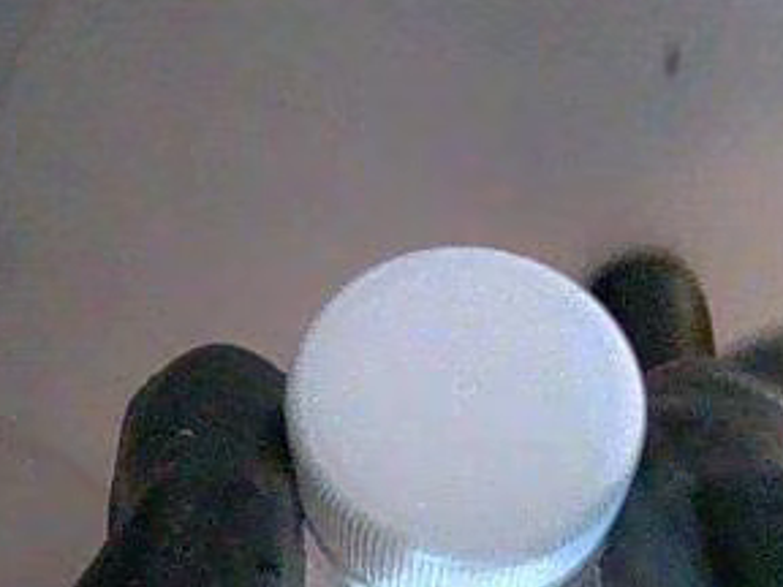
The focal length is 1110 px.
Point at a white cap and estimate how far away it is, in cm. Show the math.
Position in the image: (463, 392)
Opposite edges: (289, 434), (642, 434)
Size in the image = 642 - 289 = 353 px
Real size ≈ 2.7 cm
Depth = focal length · real size / size in the image = 1110 · 2.7 / 353 = 8.5 cm
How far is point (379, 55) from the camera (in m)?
0.640
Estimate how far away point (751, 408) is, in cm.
8.8
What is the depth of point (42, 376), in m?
0.698
